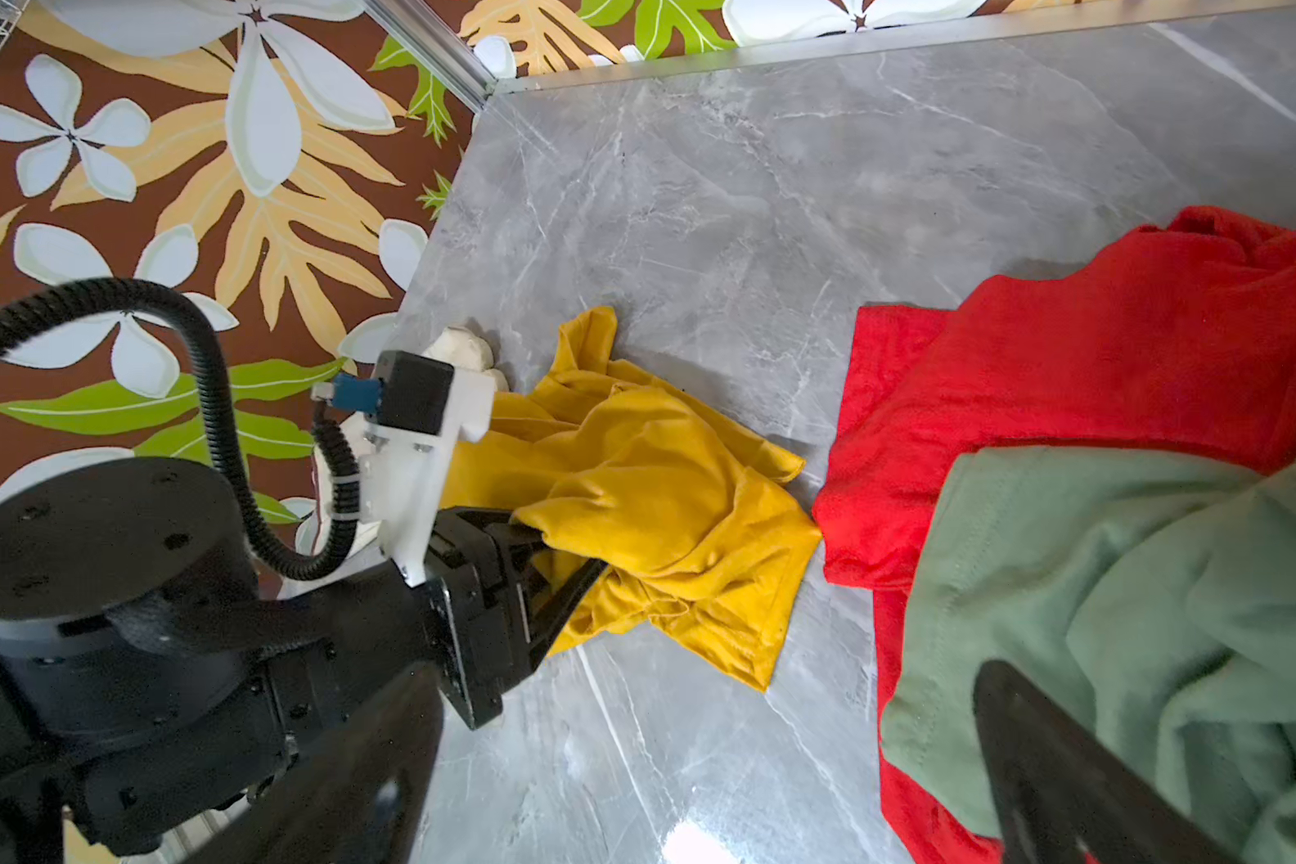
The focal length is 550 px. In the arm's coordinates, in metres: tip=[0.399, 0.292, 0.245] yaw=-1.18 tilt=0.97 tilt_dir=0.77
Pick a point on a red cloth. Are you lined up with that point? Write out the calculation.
Red cloth: pixel (1224, 322)
Spot straight below the gripper: (902, 650)
Gap right in the picture ≈ 0.147 m
Gap up in the picture ≈ 0.113 m
Picture right, in the arm's axes = (cos(yaw), sin(yaw)) = (cos(-1.18), sin(-1.18)) = (0.381, -0.925)
Picture up, in the arm's axes = (-sin(yaw), cos(yaw)) = (0.925, 0.381)
Move = gap right × picture right + gap up × picture up = 0.147 × (0.381, -0.925) + 0.113 × (0.925, 0.381) = (0.161, -0.093) m
Goal = tip + move = (0.399, 0.292) + (0.161, -0.093) = (0.560, 0.199) m
Length of the move = √(0.161² + (-0.093)²) = 0.186 m
Lined up (within 0.02 m)? 0.186 ≥ 0.02, so no
